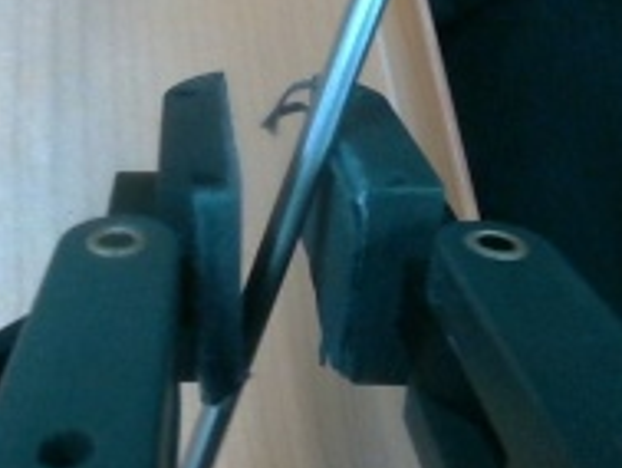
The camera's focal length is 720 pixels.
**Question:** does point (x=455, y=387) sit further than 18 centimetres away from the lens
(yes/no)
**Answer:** no

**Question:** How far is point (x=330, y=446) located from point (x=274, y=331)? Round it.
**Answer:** Close to 3 centimetres.

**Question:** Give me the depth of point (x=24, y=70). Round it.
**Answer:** Looks like 17 centimetres.

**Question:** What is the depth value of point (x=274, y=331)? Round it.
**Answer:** Somewhere near 16 centimetres.

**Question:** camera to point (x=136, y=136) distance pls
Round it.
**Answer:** It's 17 centimetres away.

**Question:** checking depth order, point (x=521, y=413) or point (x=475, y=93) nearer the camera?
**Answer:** The nearer one is point (x=521, y=413).

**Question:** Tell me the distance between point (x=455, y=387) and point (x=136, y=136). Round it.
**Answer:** Roughly 11 centimetres.

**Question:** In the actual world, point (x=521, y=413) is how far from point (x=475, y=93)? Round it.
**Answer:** It comes to 14 centimetres.

